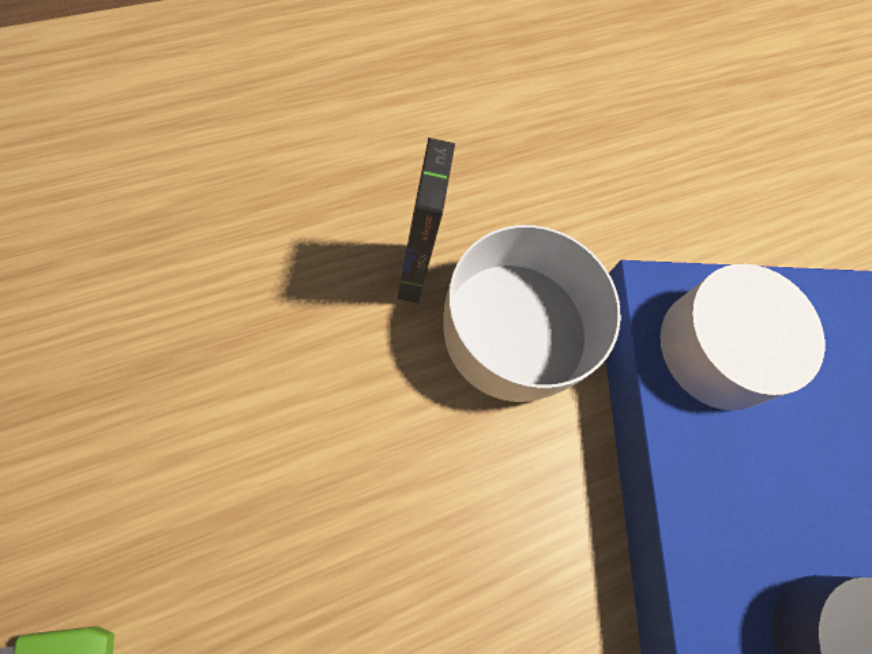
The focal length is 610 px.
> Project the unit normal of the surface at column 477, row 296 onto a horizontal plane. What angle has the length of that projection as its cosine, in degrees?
About 90 degrees
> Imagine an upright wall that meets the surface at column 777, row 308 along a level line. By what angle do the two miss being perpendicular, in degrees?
About 0 degrees
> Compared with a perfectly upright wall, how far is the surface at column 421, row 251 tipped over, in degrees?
About 0 degrees
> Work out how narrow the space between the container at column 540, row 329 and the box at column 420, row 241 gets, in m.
About 0.010m
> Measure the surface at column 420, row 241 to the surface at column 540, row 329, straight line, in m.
About 0.081m
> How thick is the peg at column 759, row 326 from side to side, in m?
About 0.053m
